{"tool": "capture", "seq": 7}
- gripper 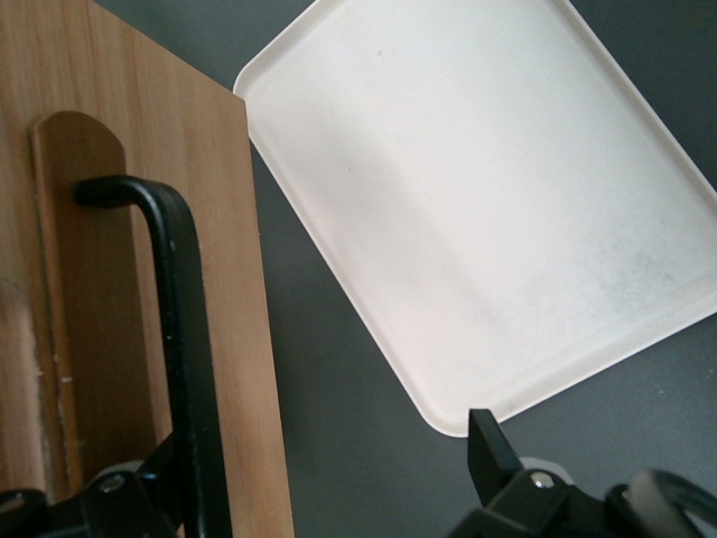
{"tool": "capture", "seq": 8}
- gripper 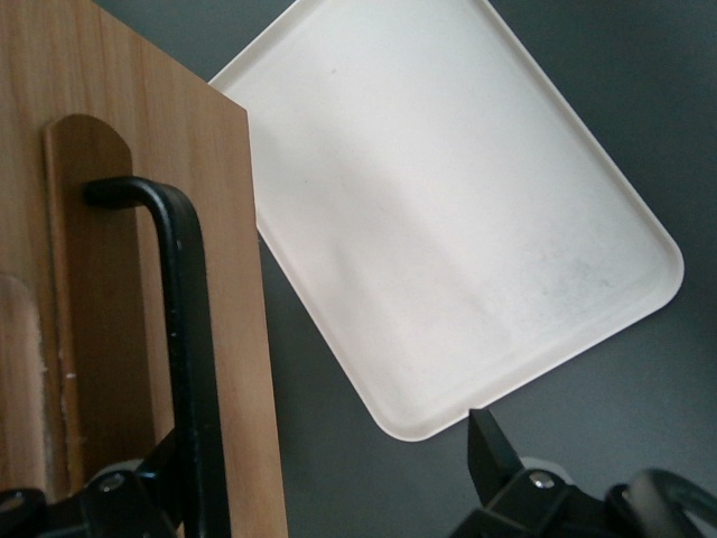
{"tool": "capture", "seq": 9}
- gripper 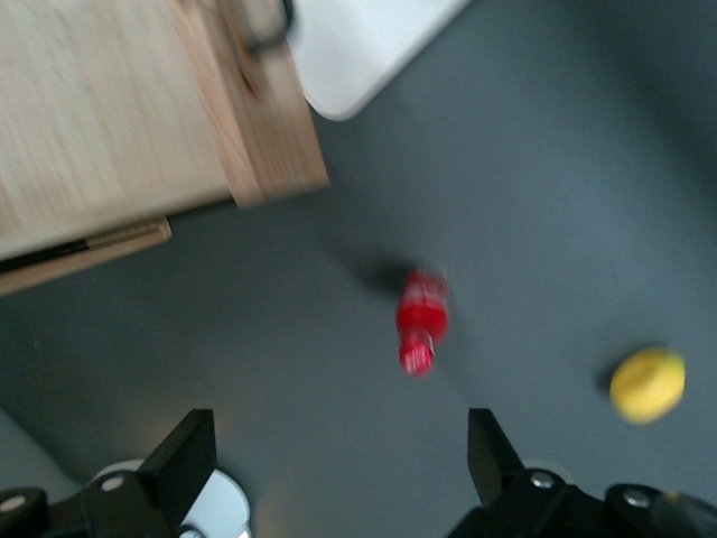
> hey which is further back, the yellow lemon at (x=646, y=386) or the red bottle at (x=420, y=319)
the yellow lemon
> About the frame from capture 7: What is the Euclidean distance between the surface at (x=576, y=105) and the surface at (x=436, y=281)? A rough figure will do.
174 millimetres
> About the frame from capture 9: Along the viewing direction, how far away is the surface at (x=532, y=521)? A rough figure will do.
79 millimetres
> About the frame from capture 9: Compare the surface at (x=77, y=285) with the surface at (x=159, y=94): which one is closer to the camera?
the surface at (x=159, y=94)
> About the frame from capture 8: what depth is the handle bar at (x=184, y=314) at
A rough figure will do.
115 millimetres
